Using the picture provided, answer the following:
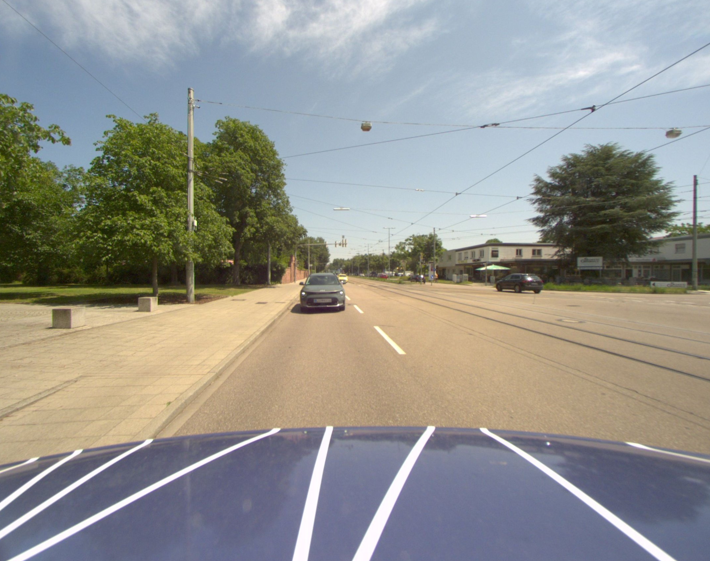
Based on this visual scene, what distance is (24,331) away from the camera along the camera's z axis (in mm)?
6920

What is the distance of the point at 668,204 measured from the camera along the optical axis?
1476 inches

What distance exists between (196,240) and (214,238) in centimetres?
158

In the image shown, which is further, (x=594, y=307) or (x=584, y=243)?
(x=584, y=243)

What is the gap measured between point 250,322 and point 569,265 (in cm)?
5039

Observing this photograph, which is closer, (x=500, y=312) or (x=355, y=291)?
(x=500, y=312)

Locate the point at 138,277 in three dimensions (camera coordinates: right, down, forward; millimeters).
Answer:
(-22596, -305, 29192)

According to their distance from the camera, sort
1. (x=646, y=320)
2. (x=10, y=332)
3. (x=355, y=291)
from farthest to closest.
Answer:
1. (x=355, y=291)
2. (x=646, y=320)
3. (x=10, y=332)

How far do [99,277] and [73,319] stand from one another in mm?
29474

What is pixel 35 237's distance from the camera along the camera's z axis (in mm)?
12971

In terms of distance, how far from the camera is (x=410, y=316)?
11146 millimetres

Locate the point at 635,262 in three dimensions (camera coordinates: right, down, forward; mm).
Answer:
(42889, -2807, 50498)

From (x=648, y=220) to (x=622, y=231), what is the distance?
93.9 inches

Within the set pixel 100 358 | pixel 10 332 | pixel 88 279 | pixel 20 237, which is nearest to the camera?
pixel 100 358

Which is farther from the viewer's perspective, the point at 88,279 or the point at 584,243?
the point at 584,243

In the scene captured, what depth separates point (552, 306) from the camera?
50.1 ft

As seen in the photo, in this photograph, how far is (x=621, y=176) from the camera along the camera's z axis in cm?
3898

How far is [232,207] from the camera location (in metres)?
23.7

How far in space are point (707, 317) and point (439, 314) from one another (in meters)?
9.50

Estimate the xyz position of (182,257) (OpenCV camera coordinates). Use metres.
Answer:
(-7.80, -1.04, 12.81)

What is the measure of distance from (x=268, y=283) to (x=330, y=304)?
21.8 metres

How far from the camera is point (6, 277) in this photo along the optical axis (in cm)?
2908

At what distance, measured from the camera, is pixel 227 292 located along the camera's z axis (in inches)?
807
